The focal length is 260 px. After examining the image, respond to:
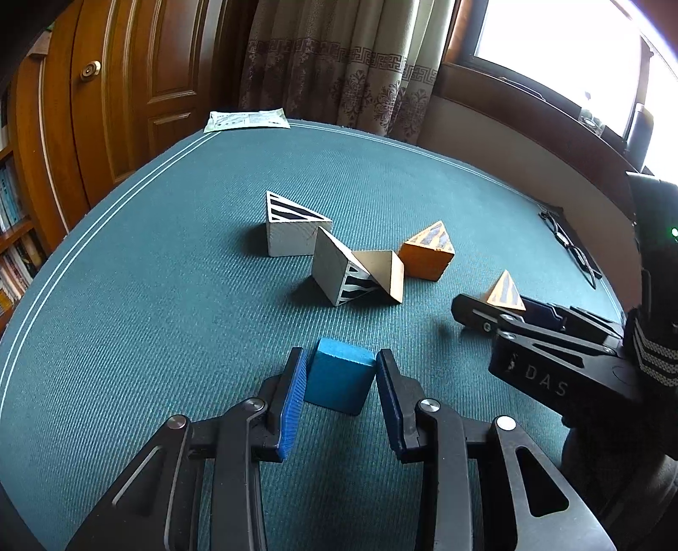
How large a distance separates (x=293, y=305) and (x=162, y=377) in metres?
0.086

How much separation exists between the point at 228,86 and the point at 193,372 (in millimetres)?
1011

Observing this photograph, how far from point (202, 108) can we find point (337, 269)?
0.961 metres

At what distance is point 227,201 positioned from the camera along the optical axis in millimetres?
208

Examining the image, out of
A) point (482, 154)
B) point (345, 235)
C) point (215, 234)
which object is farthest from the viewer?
point (482, 154)

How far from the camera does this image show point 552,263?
26.1cm

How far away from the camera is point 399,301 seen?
0.164 m

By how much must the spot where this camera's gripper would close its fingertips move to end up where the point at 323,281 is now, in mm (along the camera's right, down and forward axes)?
(-9, -38, 26)

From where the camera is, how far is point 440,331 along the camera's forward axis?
0.158m

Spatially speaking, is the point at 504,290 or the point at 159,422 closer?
the point at 159,422

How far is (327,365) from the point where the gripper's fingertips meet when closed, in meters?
0.018

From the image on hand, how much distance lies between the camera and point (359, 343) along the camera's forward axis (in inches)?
5.61

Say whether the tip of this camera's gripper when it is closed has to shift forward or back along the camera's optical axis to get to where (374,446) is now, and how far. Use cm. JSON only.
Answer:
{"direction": "back", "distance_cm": 2.4}

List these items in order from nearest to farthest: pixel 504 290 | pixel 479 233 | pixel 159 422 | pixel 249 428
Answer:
pixel 249 428, pixel 159 422, pixel 504 290, pixel 479 233

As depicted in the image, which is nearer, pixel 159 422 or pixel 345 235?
pixel 159 422

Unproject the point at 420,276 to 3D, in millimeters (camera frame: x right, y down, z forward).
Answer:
(60, -8, 184)

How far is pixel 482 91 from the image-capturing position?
0.436 meters

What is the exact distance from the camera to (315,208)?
0.729 feet

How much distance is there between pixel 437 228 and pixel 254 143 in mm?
272

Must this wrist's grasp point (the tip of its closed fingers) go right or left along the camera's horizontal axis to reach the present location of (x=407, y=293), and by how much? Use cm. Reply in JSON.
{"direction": "right", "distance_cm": 4.8}

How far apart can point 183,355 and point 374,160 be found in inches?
12.81

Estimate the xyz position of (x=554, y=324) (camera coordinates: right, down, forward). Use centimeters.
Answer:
(14.4, 2.5, 12.9)

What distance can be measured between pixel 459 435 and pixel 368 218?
196 mm

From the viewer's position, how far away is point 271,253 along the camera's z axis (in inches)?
6.68

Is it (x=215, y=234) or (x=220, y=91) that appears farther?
(x=220, y=91)

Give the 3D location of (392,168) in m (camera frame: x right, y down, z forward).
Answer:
(0.072, -0.160, 0.320)

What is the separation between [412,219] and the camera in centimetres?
24.1
